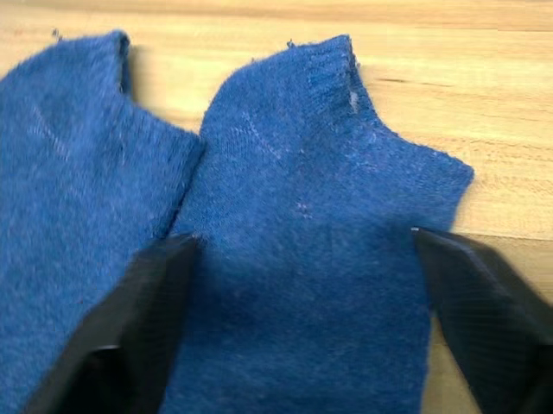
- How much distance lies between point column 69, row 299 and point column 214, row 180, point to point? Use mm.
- Approximately 55 mm
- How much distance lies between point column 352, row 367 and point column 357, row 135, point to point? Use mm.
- Approximately 70 mm
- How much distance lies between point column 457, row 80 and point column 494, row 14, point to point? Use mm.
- Approximately 41 mm
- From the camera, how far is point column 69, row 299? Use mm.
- Approximately 98 mm
